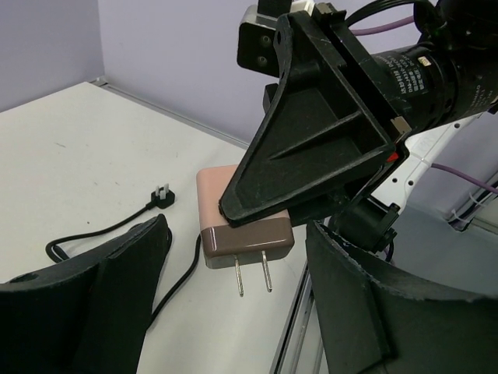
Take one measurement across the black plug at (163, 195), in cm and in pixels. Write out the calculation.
Actual size ~ 4.1 cm
Endpoints: (151, 197), (174, 195)
Apparent size = sqrt((174 - 151)**2 + (197 - 195)**2) = 23 px
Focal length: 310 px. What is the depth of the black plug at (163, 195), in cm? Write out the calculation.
Distance = focal length * actual size / apparent size = 310 * 4.1 / 23 = 55.3 cm
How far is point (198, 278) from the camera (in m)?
0.460
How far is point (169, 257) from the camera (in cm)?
47.6
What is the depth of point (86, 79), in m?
0.823
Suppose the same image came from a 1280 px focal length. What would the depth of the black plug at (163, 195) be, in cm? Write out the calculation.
Distance = focal length * actual size / apparent size = 1280 * 4.1 / 23 = 228.2 cm
